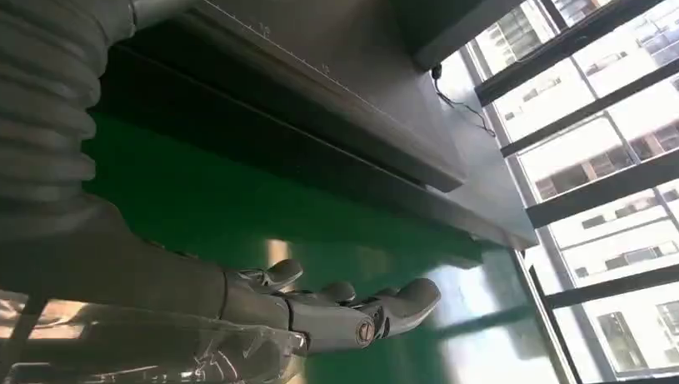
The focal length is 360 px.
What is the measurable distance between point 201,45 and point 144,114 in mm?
69

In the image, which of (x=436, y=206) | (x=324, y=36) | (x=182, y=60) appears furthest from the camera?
(x=436, y=206)

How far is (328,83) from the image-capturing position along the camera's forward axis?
0.772ft

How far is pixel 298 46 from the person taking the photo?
229 millimetres

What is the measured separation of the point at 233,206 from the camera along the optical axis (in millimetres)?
257

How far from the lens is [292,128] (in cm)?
24.9

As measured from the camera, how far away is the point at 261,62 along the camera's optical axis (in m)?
0.201

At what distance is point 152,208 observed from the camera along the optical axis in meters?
0.213

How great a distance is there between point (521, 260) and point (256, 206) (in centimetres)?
60.0

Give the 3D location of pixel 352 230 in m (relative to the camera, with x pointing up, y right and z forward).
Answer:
(-0.037, 0.013, 0.350)

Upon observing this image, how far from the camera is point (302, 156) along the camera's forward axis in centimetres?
28.1

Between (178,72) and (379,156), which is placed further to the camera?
(379,156)

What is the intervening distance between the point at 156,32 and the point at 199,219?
0.367 feet

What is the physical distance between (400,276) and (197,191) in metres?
0.228

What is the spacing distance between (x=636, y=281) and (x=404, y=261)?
9.005 ft

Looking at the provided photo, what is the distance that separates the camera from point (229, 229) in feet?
0.807

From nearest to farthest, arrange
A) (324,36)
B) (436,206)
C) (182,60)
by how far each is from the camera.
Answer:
(182,60) → (324,36) → (436,206)

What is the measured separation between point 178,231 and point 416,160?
7.62 inches

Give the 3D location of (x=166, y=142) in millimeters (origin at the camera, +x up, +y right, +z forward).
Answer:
(33, -114, 238)

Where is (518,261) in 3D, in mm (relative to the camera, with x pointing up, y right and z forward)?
(-133, 344, 686)

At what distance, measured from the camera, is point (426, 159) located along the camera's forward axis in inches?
12.43

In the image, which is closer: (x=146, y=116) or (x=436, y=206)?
(x=146, y=116)
